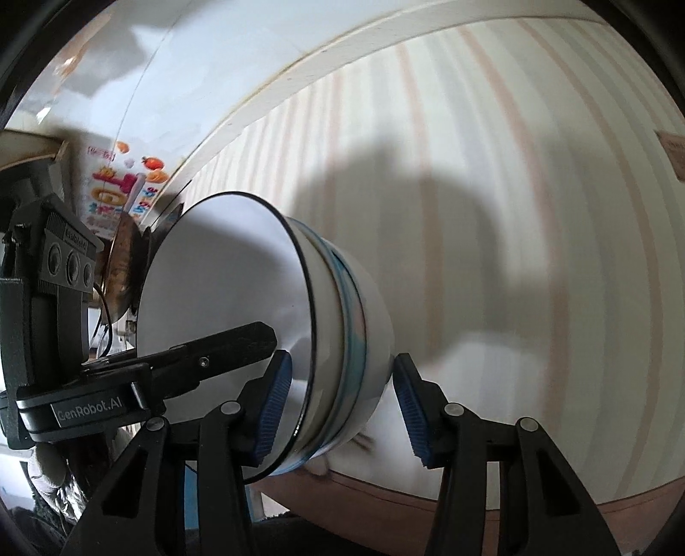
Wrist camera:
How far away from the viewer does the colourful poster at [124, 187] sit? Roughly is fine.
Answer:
21 inches
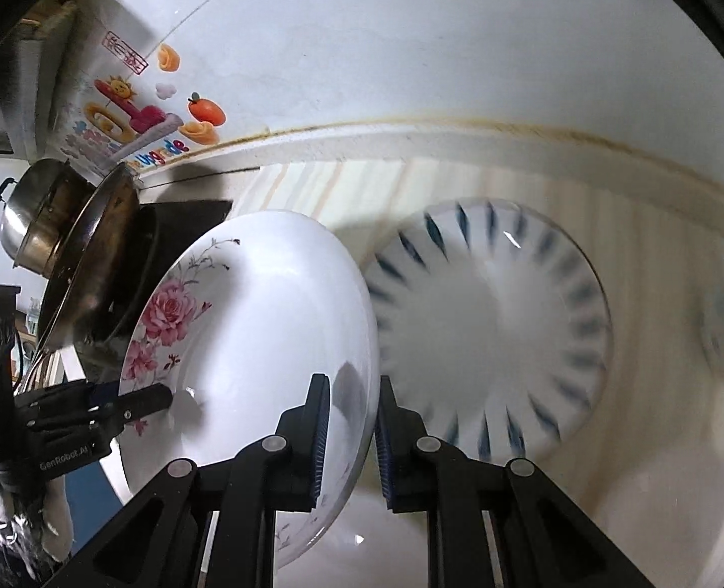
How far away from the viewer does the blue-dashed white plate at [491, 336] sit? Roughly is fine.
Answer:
8 inches
